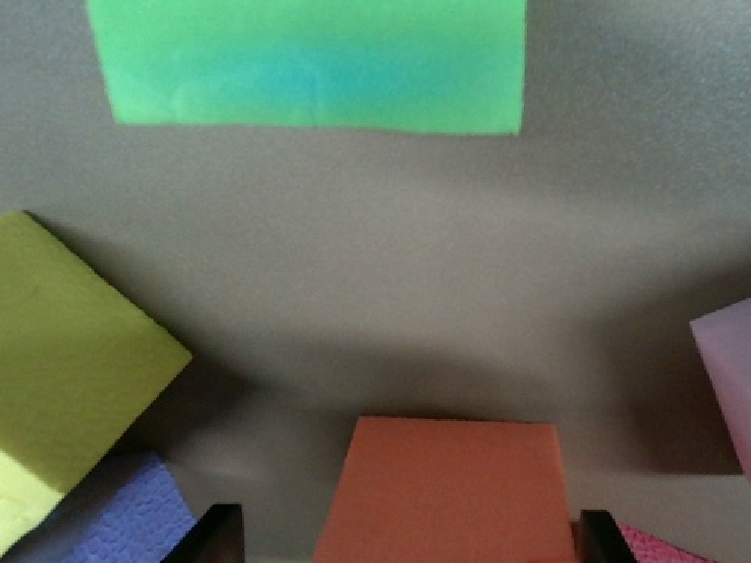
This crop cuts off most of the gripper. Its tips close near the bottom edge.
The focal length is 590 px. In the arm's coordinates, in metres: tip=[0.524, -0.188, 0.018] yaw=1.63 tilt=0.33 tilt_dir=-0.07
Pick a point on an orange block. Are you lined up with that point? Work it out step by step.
Orange block: at (444, 530)
Where the gripper would land: (411, 540)
Gap right in the image ≈ 0.010 m
Gap up in the image ≈ 0.021 m
Image right, in the arm's axes = (cos(yaw), sin(yaw)) = (cos(1.63), sin(1.63)) = (-0.059, 0.998)
Image up, in the arm's axes = (-sin(yaw), cos(yaw)) = (-0.998, -0.059)
Move = gap right * image right + gap up * image up = 0.010 * (-0.059, 0.998) + 0.021 * (-0.998, -0.059) = (-0.022, 0.009) m
New position = tip + move = (0.524, -0.188) + (-0.022, 0.009) = (0.502, -0.179) m
Length of the move = sqrt((-0.022)^2 + 0.009^2) = 0.024 m
Lined up (within 0.02 m)? 0.024 >= 0.02, so no
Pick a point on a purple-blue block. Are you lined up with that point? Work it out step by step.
Purple-blue block: at (97, 530)
Where the gripper would land: (411, 540)
Gap right in the image ≈ -0.085 m
Gap up in the image ≈ 0.008 m
Image right, in the arm's axes = (cos(yaw), sin(yaw)) = (cos(1.63), sin(1.63)) = (-0.059, 0.998)
Image up, in the arm's axes = (-sin(yaw), cos(yaw)) = (-0.998, -0.059)
Move = gap right * image right + gap up * image up = -0.085 * (-0.059, 0.998) + 0.008 * (-0.998, -0.059) = (-0.003, -0.085) m
New position = tip + move = (0.524, -0.188) + (-0.003, -0.085) = (0.521, -0.273) m
Length of the move = sqrt((-0.003)^2 + (-0.085)^2) = 0.085 m
Lined up (within 0.02 m)? 0.085 >= 0.02, so no
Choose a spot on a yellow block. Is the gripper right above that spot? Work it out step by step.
Yellow block: at (41, 365)
Where the gripper would land: (411, 540)
Gap right in the image ≈ -0.081 m
Gap up in the image ≈ 0.061 m
Image right, in the arm's axes = (cos(yaw), sin(yaw)) = (cos(1.63), sin(1.63)) = (-0.059, 0.998)
Image up, in the arm's axes = (-sin(yaw), cos(yaw)) = (-0.998, -0.059)
Move = gap right * image right + gap up * image up = -0.081 * (-0.059, 0.998) + 0.061 * (-0.998, -0.059) = (-0.056, -0.084) m
New position = tip + move = (0.524, -0.188) + (-0.056, -0.084) = (0.468, -0.272) m
Length of the move = sqrt((-0.056)^2 + (-0.084)^2) = 0.101 m
Lined up (within 0.02 m)? 0.101 >= 0.02, so no
